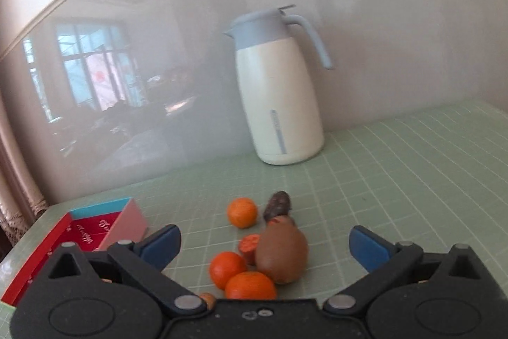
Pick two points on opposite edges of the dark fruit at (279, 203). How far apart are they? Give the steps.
True size ≈ 3.5 cm
Edge pixels: (263, 210), (290, 200)
Size in the image = √((290 - 263)² + (210 - 200)²) = 29 px
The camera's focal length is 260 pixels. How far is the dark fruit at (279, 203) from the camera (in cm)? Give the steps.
Depth = focal length · true size / size in the image = 260 · 3.5 / 29 = 31.4 cm
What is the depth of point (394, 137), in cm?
43.8
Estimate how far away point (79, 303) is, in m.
0.045
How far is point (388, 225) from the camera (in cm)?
26.0
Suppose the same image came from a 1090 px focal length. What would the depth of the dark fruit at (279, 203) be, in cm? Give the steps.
Depth = focal length · true size / size in the image = 1090 · 3.5 / 29 = 131.6 cm
